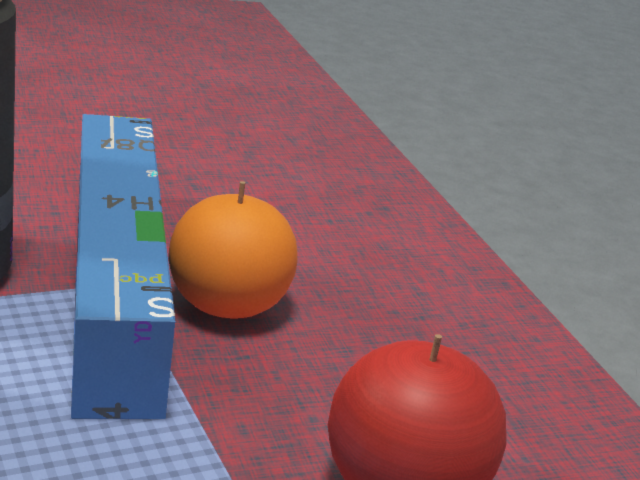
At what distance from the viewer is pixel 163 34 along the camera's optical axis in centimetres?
85.7

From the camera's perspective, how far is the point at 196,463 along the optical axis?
0.39m

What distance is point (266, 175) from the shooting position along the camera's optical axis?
2.092ft

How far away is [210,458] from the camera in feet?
1.30

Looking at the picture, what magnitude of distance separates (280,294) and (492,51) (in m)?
3.80

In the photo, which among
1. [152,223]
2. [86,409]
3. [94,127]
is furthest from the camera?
[94,127]

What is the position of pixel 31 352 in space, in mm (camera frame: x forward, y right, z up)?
(439, -122, -48)

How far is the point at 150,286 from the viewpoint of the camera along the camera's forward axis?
0.41 meters

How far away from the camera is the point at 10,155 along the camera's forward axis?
1.500 ft

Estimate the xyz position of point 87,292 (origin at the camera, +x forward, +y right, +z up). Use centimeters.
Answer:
(39.8, -8.9, -2.0)

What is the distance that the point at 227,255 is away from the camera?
454 mm

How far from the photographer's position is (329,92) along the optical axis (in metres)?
0.79

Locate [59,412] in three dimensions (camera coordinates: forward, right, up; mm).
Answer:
(407, -102, -68)

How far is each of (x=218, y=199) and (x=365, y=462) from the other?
162mm

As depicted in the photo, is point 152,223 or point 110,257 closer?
point 110,257

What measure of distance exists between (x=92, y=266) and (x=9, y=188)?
0.07m

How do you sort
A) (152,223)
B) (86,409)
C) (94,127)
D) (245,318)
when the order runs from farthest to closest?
(94,127) → (245,318) → (152,223) → (86,409)

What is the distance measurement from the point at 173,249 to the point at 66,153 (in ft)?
0.60

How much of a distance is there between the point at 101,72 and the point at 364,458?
476 millimetres

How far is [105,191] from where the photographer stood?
0.48 m

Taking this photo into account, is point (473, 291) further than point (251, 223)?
Yes

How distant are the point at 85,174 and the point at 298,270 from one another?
120 millimetres

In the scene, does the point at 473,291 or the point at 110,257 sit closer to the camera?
the point at 110,257
